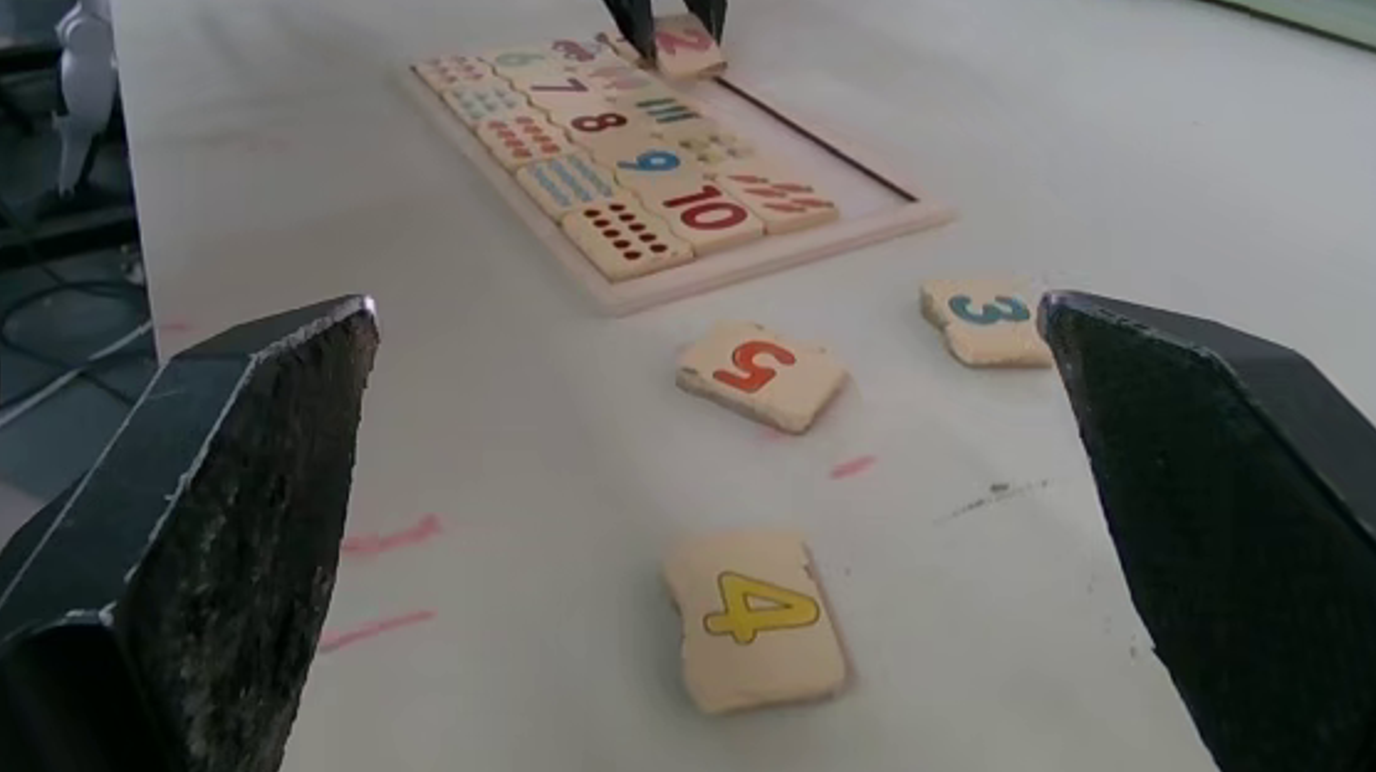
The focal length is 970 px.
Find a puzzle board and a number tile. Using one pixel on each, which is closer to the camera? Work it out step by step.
Puzzle board: pixel (530, 157), depth ≈ 33.0 cm
Number tile: pixel (773, 379), depth ≈ 22.9 cm
Comparison: 22.9 < 33.0
Answer: number tile
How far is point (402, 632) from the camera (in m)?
0.172
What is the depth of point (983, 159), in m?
0.340
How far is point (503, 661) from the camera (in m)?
0.167
